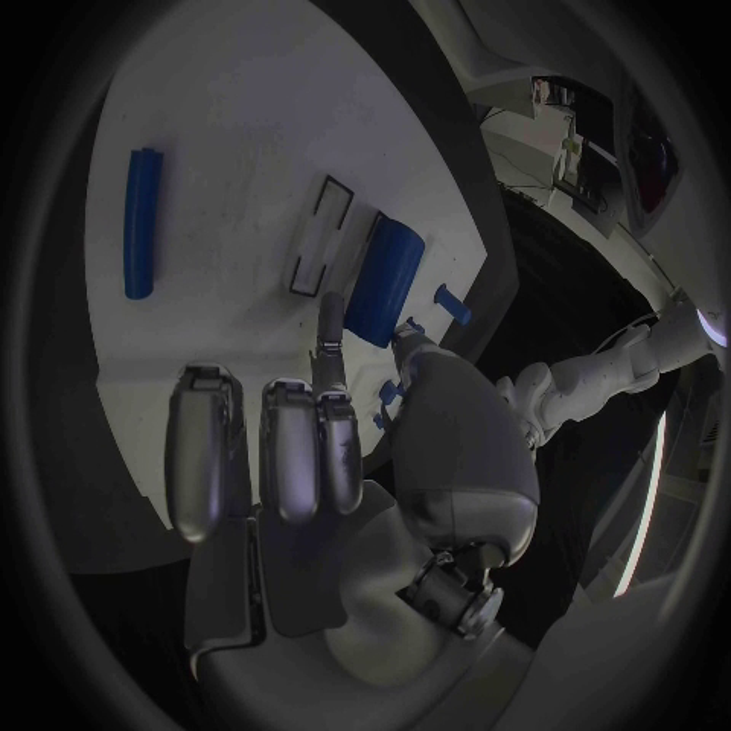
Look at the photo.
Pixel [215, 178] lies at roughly 2.5 inches from the camera.
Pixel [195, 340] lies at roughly 3.8 inches from the camera.
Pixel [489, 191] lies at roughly 7.2 inches from the camera.
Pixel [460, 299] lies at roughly 10.8 inches from the camera.
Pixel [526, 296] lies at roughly 36.6 inches from the camera.
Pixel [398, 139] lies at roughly 3.9 inches from the camera.
